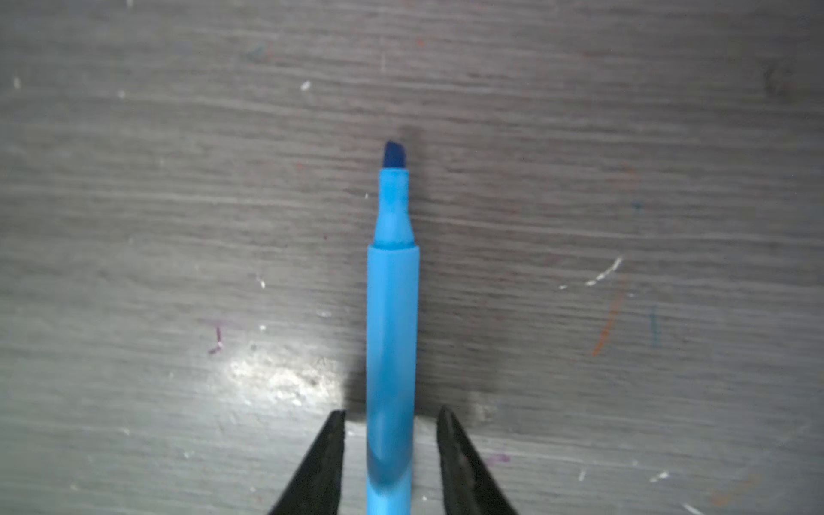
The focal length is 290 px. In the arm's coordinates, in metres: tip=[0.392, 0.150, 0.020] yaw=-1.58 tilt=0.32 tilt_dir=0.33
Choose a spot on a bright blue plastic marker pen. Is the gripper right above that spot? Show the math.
Bright blue plastic marker pen: pixel (393, 260)
Where the gripper would land: (391, 425)
Offset right in the image ≈ 0.002 m
Offset up in the image ≈ 0.053 m
Image right, in the arm's axes = (cos(yaw), sin(yaw)) = (cos(-1.58), sin(-1.58)) = (-0.009, -1.000)
Image up, in the arm's axes = (-sin(yaw), cos(yaw)) = (1.000, -0.009)
Move = offset right × image right + offset up × image up = 0.002 × (-0.009, -1.000) + 0.053 × (1.000, -0.009) = (0.053, -0.002) m
Target = tip + move = (0.392, 0.150) + (0.053, -0.002) = (0.445, 0.148) m
Length of the move = √(0.053² + (-0.002)²) = 0.053 m
Lined up (within 0.02 m)? 0.053 ≥ 0.02, so no
